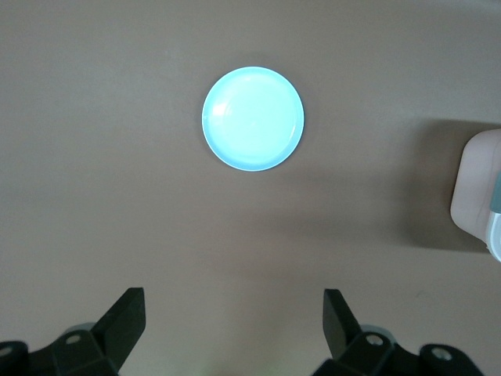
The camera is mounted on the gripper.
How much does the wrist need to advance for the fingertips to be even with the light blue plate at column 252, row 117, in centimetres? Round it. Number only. 41
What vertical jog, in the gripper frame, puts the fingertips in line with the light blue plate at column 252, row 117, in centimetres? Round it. up by 16
